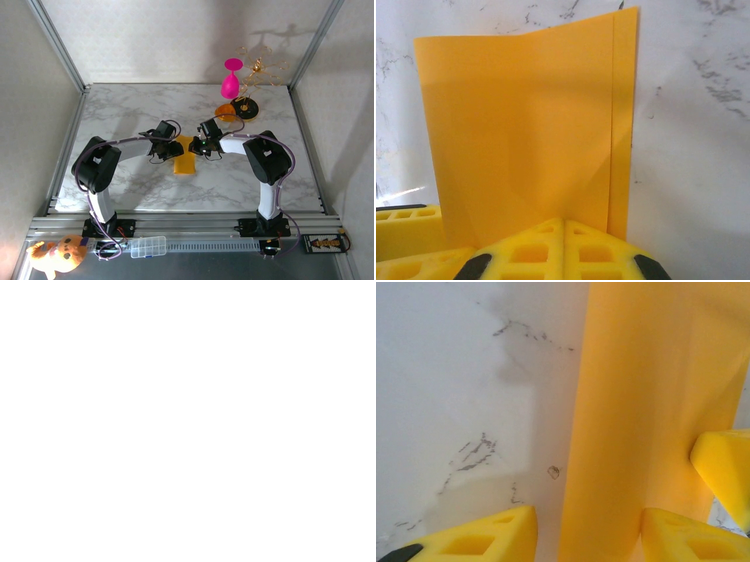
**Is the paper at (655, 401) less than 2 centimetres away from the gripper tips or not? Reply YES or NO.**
NO

